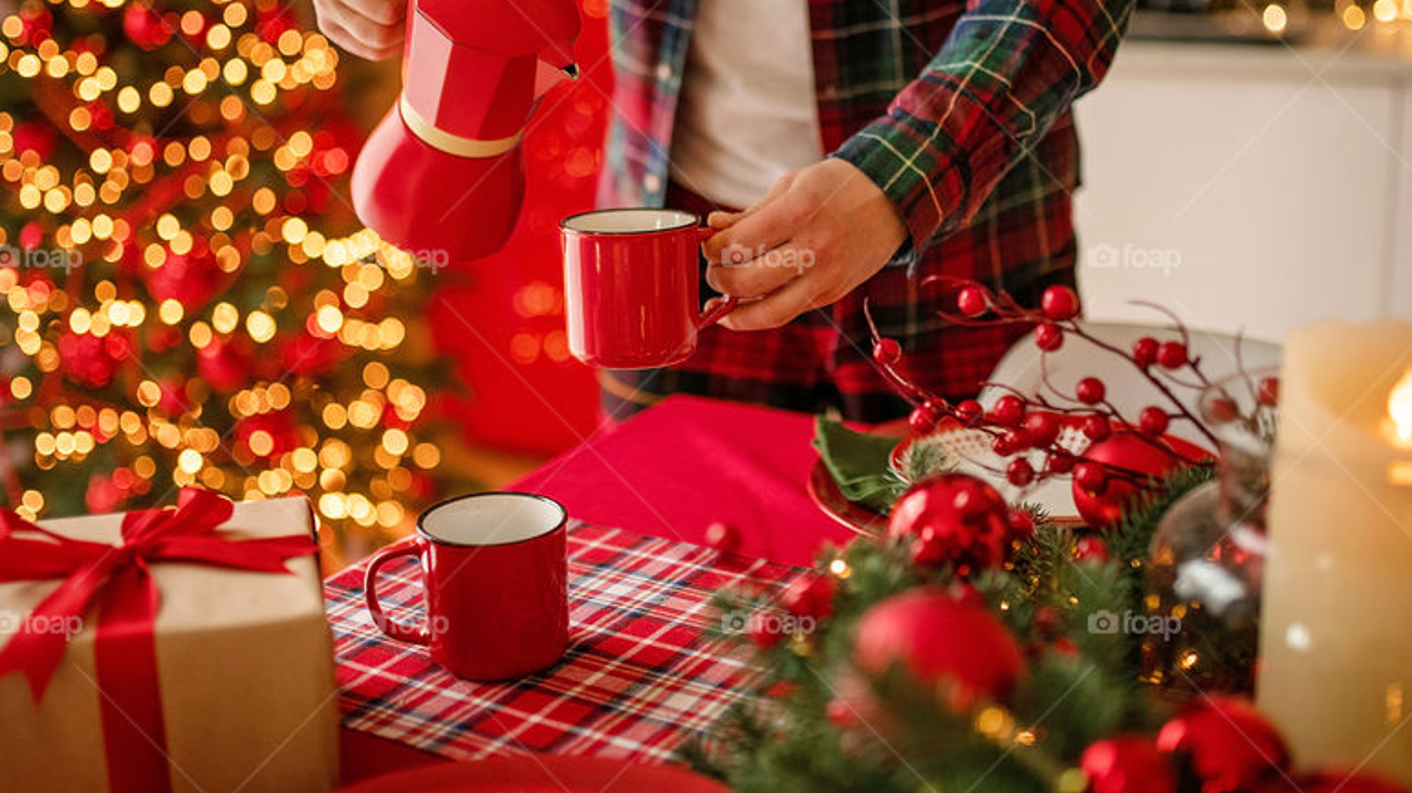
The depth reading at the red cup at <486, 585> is 1.069 meters.
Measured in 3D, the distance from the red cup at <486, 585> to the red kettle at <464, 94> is 0.265 meters.
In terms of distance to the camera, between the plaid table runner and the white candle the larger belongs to the plaid table runner.
